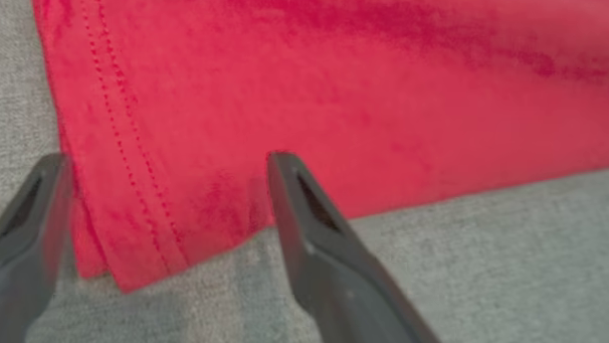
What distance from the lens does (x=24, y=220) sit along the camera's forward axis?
8.0cm

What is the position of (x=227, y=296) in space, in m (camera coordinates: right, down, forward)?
(-0.020, 0.032, 0.128)

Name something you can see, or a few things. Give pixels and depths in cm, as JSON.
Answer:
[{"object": "garment", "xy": [343, 50], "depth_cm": 15.4}]

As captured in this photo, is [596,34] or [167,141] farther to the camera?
[596,34]

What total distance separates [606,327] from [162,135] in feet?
0.488

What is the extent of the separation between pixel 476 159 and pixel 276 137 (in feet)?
0.201

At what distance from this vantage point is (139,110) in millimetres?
126

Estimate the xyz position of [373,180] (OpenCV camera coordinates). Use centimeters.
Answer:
(1.8, 0.2, 14.6)

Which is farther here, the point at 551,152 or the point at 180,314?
the point at 551,152

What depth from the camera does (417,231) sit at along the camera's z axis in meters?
0.156

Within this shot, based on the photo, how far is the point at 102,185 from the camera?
0.116 m

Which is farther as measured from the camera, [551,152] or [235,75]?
[551,152]

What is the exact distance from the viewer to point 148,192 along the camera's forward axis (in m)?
0.119

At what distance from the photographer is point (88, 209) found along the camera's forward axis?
0.371 feet

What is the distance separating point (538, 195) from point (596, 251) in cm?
2.6

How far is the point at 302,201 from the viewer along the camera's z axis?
93 mm

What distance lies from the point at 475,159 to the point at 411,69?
0.106 feet

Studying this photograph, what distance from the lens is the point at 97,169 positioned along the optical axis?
0.382 feet
